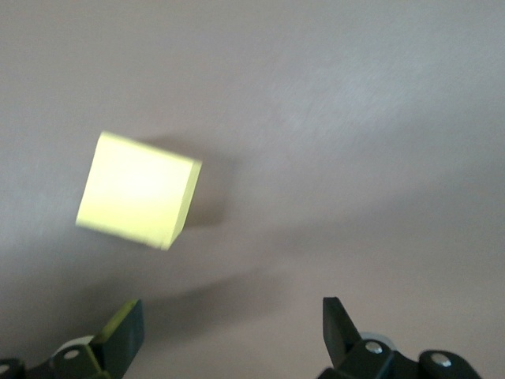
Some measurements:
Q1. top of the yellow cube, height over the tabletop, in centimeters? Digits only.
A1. 5.1

